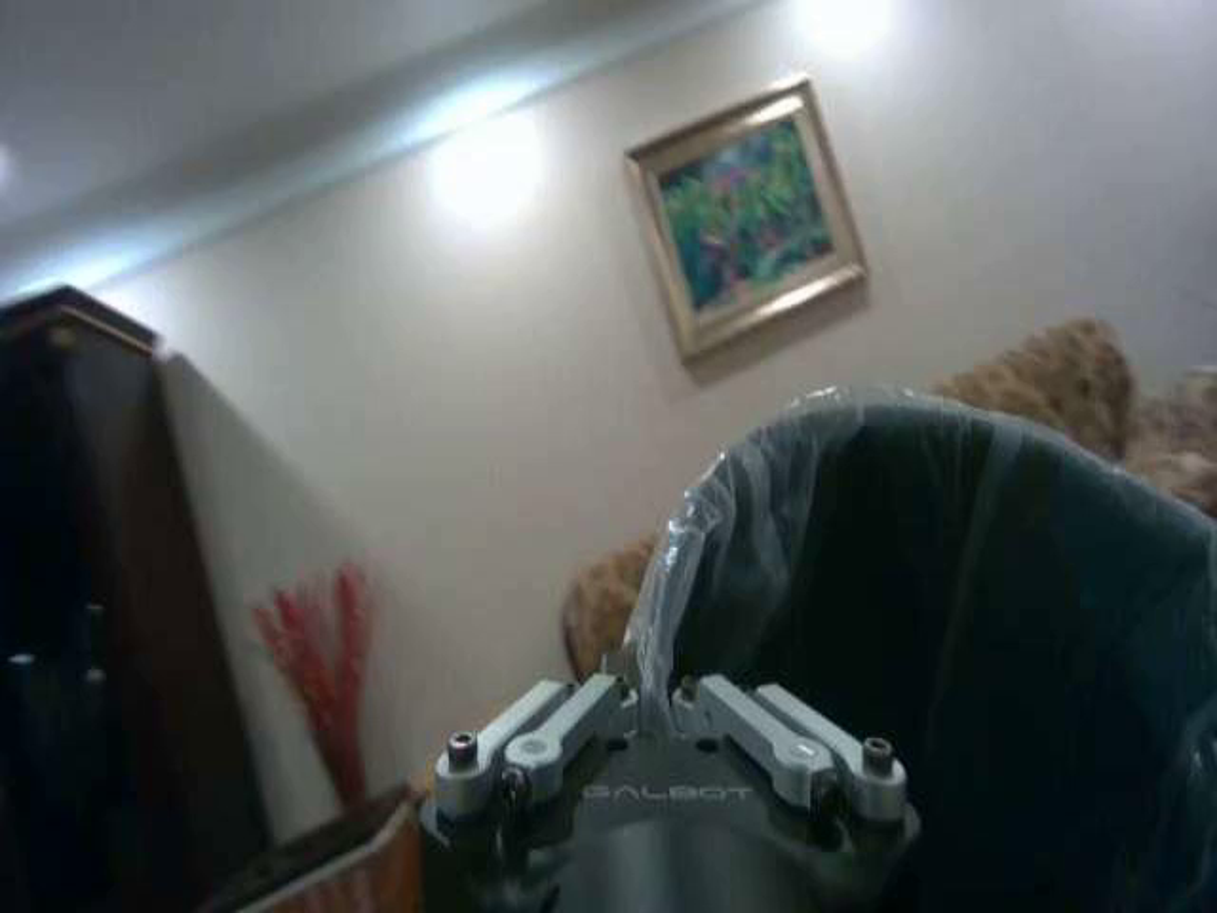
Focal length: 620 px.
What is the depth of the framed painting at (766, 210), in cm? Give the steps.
Actual size ≈ 79.2 cm
Opposite edges: (652, 247), (842, 186)
Size in the image = √((842 − 652)² + (247 − 186)²) = 200 px
Depth = focal length × actual size / size in the image = 620 × 79.2 / 200 = 245.5 cm
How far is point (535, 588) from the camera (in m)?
2.240
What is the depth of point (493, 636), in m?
2.209
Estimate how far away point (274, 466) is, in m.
2.228
